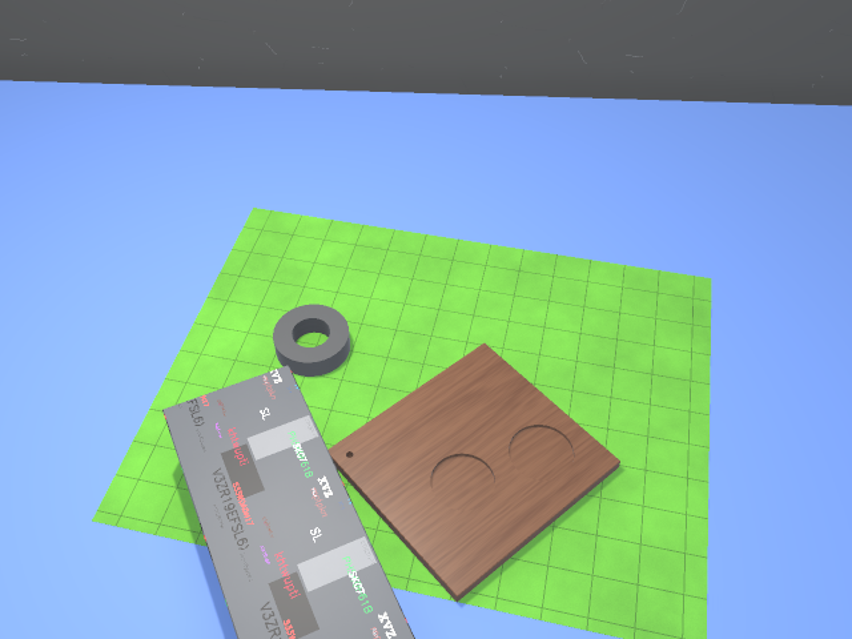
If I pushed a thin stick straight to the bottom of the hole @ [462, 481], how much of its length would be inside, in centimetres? 0.4
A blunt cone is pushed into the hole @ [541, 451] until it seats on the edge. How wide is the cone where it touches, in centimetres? 5.0
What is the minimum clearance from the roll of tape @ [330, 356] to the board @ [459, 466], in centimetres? 6.4
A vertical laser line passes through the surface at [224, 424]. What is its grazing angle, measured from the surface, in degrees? 90
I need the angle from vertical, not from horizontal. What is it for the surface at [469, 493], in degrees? 90
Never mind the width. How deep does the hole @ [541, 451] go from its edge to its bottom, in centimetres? 0.3
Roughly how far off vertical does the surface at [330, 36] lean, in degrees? 0
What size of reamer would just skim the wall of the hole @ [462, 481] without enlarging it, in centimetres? 4.8
